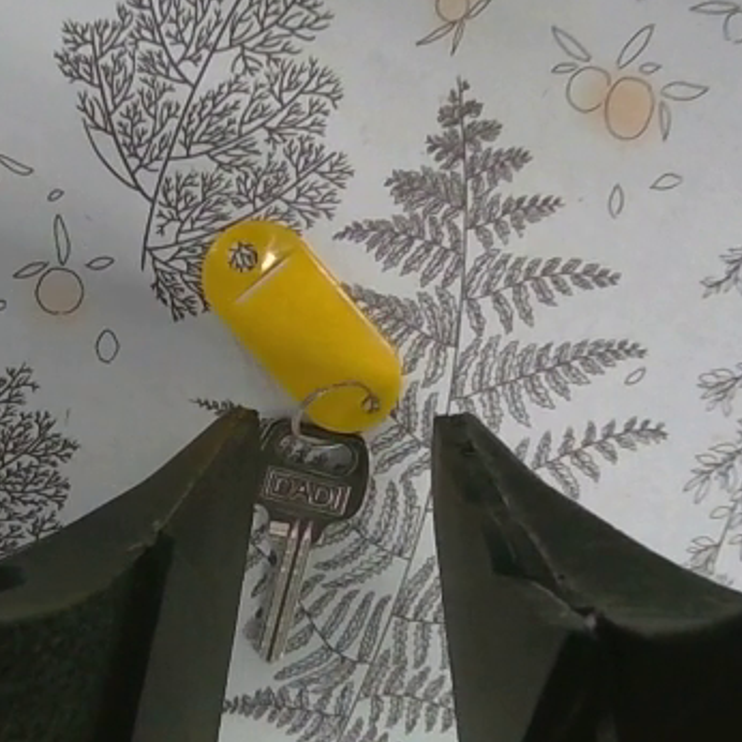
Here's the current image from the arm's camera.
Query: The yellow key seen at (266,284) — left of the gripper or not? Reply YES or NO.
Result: YES
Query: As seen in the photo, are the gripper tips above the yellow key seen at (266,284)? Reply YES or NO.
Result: NO
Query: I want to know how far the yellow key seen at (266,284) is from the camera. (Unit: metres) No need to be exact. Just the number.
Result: 0.16
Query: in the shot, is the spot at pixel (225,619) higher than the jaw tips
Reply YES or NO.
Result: NO
